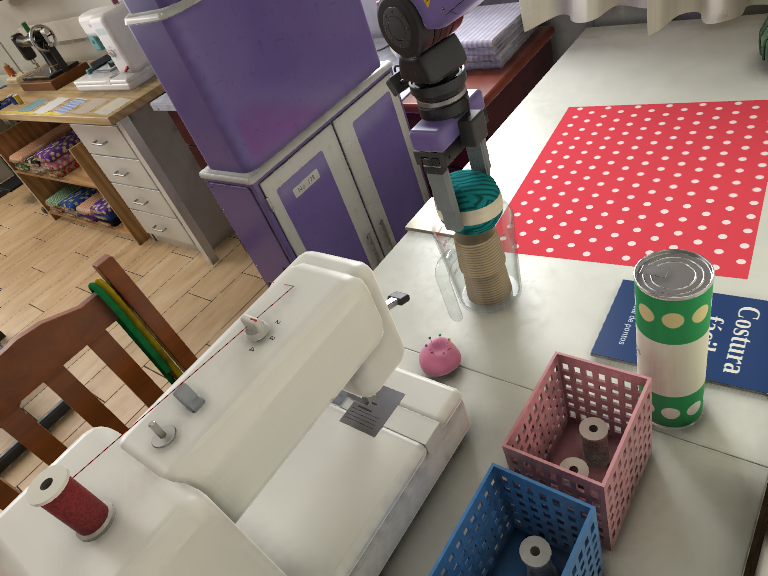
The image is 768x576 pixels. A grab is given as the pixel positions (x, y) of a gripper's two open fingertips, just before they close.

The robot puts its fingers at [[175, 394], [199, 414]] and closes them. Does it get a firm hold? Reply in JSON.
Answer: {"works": true}

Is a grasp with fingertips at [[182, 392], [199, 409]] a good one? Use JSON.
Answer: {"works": true}

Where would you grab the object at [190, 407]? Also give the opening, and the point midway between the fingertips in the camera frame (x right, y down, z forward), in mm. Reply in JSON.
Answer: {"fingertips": [[179, 427], [198, 377]], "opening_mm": 52, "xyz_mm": [-165, 96, 482]}

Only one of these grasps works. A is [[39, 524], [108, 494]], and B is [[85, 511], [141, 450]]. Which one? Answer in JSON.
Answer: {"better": "A", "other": "finger_hits_object"}

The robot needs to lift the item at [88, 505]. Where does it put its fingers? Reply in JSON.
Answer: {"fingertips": [[44, 538], [102, 475]]}

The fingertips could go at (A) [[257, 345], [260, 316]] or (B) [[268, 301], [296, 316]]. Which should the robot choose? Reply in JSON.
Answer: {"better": "A", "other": "misses"}

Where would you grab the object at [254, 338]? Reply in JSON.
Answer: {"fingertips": [[255, 314], [258, 349]]}

